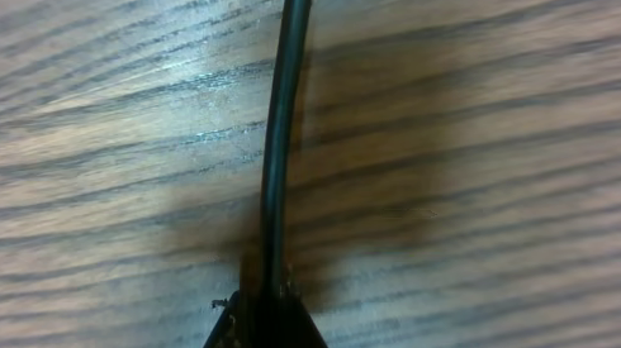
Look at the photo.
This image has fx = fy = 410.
**Question:** I need to know if point x=131, y=133 is closer than 20 centimeters to the camera. Yes or no?
**Answer:** yes

**Question:** how far away is point x=389, y=85 from the camera in this shot
Round it.
**Answer:** ~9 centimeters

**Question:** Is point x=202, y=114 in excess of 14 centimeters from the lens? Yes or no?
**Answer:** no

**Question:** How much is the distance from point x=131, y=133 to point x=202, y=277? Round it.
**Answer:** ~4 centimeters

**Question:** Please tell me the depth of point x=432, y=311 as seen from the camera. Round it.
**Answer:** ~10 centimeters

